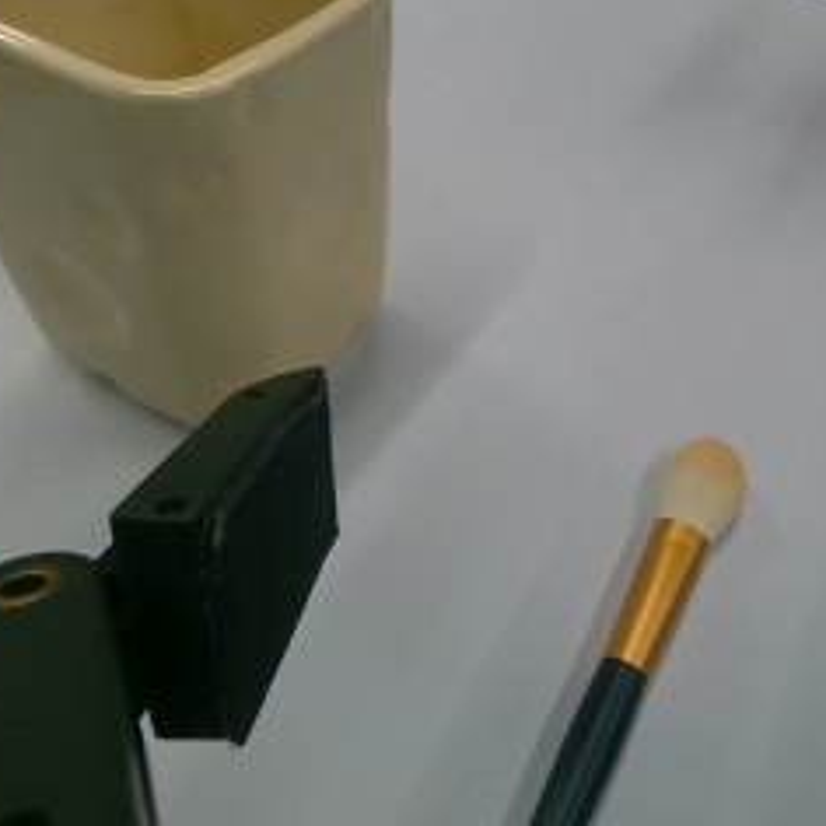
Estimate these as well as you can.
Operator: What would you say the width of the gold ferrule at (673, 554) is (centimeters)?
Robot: 1.5 centimeters
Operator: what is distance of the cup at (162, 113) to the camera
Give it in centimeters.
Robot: 13.6 centimeters
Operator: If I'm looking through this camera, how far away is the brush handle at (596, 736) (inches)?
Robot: 6.8 inches
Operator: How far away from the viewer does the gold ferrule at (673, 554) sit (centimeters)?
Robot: 20.5 centimeters
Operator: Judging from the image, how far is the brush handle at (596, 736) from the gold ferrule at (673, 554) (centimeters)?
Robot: 5.3 centimeters
